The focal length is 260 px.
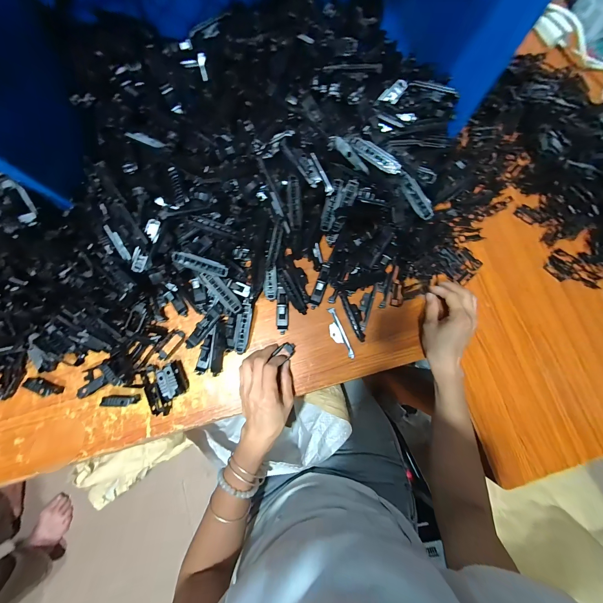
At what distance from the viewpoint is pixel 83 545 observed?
0.84 metres

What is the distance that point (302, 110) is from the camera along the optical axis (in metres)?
0.35

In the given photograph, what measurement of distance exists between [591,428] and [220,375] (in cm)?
54.9

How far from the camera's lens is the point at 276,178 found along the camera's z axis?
0.38m

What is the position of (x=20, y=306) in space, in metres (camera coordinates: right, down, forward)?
(-0.374, 0.006, 0.342)

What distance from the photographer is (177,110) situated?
407 millimetres

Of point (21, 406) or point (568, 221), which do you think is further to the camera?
point (568, 221)

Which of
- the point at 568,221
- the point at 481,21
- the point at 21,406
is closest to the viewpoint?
the point at 481,21

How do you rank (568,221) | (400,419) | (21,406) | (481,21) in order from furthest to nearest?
(400,419) > (568,221) > (21,406) > (481,21)

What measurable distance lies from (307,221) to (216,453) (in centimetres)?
42.9

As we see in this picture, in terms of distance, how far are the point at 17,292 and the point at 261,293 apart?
1.033ft

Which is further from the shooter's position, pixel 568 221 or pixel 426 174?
pixel 568 221

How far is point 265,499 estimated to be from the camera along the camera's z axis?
42.7 centimetres

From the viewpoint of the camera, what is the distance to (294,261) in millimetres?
424

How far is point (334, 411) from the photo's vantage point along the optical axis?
0.43 m

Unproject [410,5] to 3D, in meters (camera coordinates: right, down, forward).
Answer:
(0.182, -0.493, 0.428)

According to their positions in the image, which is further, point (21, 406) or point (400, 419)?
point (400, 419)

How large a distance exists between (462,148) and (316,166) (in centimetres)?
27.7

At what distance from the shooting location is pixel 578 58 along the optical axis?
474 mm

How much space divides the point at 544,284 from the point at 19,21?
2.748ft

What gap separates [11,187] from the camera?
299mm

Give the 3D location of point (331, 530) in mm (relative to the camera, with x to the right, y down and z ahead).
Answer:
(30, 230, 258)

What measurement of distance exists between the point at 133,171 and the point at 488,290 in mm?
572
